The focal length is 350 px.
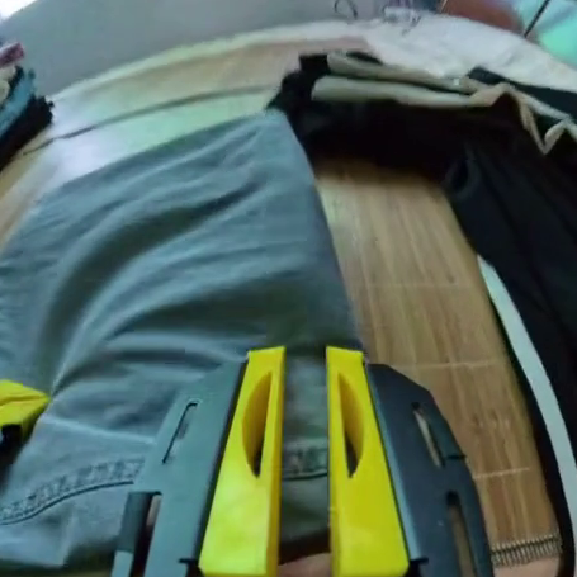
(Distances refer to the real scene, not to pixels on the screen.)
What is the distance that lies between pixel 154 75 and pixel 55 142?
1.528ft

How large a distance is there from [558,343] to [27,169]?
962mm

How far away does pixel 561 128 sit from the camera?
28.2 cm

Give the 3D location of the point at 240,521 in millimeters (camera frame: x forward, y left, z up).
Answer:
(60, 10, -46)

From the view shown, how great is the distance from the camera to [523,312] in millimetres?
210

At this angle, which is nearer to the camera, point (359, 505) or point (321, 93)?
point (359, 505)

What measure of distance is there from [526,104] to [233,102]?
1.652 ft

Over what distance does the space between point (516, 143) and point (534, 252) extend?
0.512 feet

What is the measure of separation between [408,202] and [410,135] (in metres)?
0.094

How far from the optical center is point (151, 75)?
107.4 centimetres

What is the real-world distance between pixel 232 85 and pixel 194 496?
852 millimetres

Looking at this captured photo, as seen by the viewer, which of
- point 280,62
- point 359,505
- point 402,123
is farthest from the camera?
point 280,62

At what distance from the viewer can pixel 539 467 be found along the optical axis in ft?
0.495

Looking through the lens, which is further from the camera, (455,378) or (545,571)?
(455,378)

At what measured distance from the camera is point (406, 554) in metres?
0.051

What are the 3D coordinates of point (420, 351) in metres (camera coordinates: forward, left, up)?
(0.220, -0.087, -0.039)

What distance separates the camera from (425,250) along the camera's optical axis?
292 mm

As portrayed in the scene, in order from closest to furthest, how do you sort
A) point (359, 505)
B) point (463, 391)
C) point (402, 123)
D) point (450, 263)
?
point (359, 505), point (463, 391), point (450, 263), point (402, 123)

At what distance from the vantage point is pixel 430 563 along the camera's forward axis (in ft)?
0.159

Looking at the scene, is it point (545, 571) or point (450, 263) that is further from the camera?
point (450, 263)

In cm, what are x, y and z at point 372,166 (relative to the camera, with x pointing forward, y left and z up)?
(40.8, -9.5, 14.6)

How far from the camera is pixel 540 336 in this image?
194mm

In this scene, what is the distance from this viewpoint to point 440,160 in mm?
368
